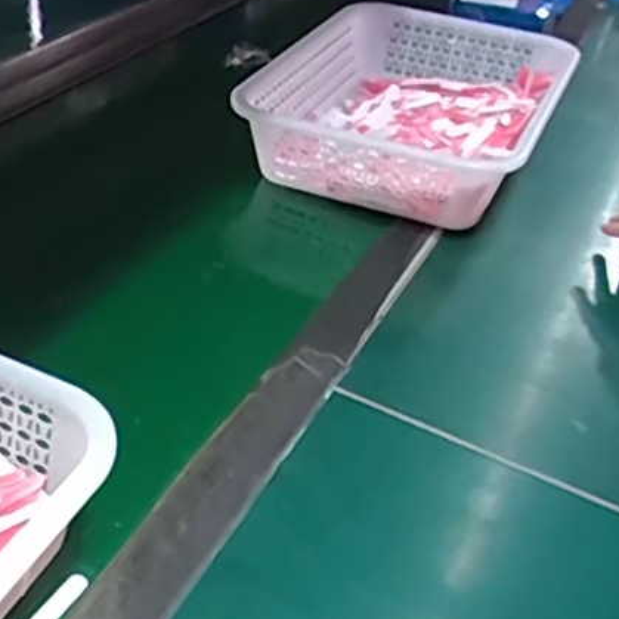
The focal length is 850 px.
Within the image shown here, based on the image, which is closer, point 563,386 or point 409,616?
point 409,616

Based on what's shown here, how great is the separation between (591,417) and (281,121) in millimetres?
362

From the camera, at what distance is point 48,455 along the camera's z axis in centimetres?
45.7

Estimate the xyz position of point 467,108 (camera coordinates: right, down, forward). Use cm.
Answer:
(16.2, -20.6, 88.8)

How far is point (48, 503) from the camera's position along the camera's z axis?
1.412 ft

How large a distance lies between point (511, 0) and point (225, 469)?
90.5cm

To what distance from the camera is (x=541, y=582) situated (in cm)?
48.3

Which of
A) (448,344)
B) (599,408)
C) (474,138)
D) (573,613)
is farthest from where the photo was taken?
(474,138)

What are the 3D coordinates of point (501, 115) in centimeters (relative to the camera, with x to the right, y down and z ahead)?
(19.6, -19.8, 88.6)

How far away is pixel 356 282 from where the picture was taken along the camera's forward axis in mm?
830

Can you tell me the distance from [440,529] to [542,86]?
0.603 m

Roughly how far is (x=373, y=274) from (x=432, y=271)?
78mm

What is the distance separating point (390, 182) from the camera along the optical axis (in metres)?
0.760

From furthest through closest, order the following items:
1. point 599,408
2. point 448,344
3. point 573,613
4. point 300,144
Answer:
point 300,144
point 448,344
point 599,408
point 573,613

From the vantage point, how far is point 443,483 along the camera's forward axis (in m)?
0.530

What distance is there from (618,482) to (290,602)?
24.9cm

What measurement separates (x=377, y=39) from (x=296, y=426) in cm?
61.6

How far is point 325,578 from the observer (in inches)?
18.43

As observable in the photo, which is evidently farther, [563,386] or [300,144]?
[300,144]

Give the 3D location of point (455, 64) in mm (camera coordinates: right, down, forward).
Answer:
(173, -291, 1028)

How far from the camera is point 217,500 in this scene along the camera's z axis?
498 mm

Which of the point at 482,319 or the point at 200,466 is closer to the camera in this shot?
the point at 200,466

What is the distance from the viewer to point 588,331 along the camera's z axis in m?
0.687
